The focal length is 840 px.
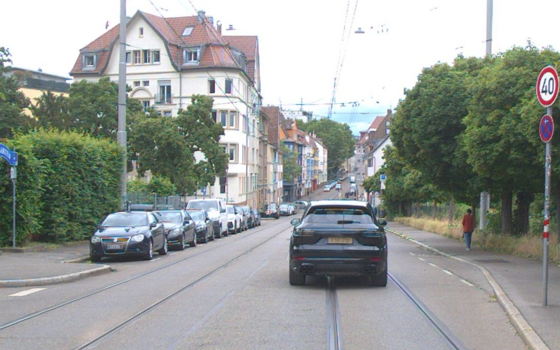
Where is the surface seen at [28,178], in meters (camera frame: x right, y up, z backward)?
(-7.81, -0.13, -26.97)

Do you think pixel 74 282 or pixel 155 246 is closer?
pixel 74 282

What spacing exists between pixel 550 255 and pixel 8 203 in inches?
658

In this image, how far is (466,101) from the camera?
29002 millimetres

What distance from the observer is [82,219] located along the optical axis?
32.7 metres

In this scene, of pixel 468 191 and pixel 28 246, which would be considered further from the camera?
pixel 468 191

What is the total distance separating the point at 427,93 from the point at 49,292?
58.9ft

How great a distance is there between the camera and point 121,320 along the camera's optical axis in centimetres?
1191

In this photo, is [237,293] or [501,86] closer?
[237,293]

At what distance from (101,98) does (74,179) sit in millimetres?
48127

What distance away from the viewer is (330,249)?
51.4 ft

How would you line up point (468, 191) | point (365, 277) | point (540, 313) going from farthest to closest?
point (468, 191)
point (365, 277)
point (540, 313)

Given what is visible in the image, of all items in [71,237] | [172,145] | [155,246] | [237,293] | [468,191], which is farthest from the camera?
[172,145]

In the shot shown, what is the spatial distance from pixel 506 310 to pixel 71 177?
20.6m

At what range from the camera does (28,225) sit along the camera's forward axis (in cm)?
2673

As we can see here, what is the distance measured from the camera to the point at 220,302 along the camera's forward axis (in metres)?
14.2

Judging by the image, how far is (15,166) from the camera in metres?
26.0

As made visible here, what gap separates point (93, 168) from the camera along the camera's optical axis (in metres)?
33.1

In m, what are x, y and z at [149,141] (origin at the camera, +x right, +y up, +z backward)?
(-9.19, 2.23, -60.96)

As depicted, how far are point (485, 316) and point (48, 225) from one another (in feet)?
65.7

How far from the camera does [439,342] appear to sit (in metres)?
9.96

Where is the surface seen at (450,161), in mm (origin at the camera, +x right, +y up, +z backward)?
(6202, 475, -30212)

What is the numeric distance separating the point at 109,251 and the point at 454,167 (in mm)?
13016
